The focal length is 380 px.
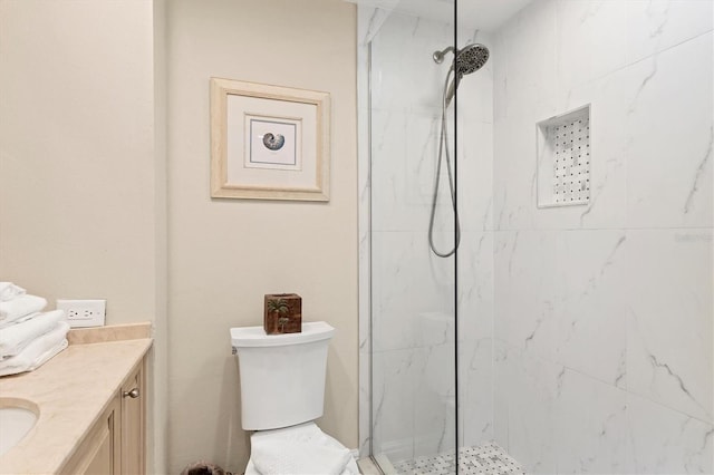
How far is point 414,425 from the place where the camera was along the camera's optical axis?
151cm

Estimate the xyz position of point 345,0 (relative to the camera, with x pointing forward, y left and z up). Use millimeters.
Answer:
(1954, 61, 1227)

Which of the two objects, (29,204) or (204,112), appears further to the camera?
(204,112)

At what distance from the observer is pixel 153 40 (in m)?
1.39

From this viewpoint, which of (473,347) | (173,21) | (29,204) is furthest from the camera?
(473,347)

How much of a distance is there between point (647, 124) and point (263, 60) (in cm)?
166

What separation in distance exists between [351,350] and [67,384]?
1.28 metres

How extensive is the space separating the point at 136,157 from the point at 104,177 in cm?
13

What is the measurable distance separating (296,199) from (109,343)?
97 centimetres

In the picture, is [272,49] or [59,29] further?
[272,49]

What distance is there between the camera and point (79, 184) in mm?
1316

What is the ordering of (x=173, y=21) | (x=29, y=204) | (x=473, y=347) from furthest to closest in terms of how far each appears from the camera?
(x=473, y=347) > (x=173, y=21) > (x=29, y=204)

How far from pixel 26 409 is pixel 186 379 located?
3.00 ft

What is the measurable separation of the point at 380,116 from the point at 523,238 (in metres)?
1.01

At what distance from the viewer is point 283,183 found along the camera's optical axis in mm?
1861

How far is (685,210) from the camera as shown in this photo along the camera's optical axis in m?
1.30

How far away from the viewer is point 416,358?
149cm

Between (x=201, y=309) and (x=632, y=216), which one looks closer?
(x=632, y=216)

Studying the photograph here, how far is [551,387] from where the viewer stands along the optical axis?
6.10 ft

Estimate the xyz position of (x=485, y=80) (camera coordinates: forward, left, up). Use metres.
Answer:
(2.26, -0.77, 0.94)

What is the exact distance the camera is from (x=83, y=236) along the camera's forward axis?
1321 mm

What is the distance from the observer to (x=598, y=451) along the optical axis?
1.61 m

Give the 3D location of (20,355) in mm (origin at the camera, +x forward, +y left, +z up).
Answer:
(997, 888, -311)
